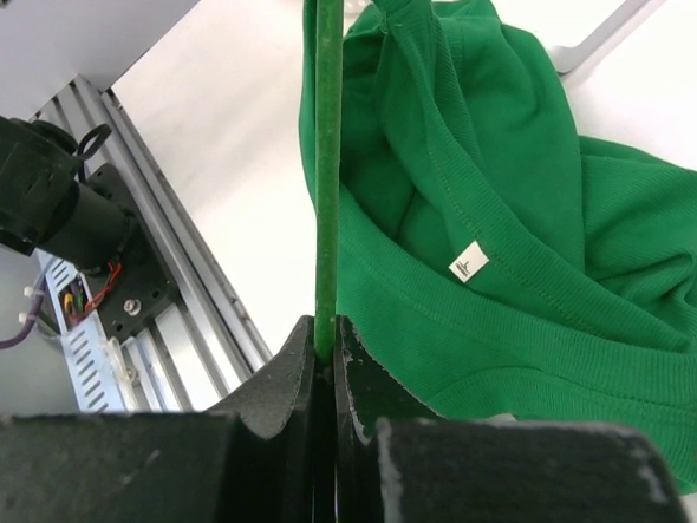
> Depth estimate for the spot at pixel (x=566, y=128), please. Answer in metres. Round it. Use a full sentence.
The depth of the spot at pixel (x=566, y=128) is 0.25 m.
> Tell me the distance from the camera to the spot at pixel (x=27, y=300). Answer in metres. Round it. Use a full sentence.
The estimated depth of the spot at pixel (x=27, y=300) from the camera is 0.44 m.
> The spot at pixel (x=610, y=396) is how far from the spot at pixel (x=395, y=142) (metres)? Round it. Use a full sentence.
The segment joining the spot at pixel (x=395, y=142) and the spot at pixel (x=610, y=396) has a length of 0.15 m.
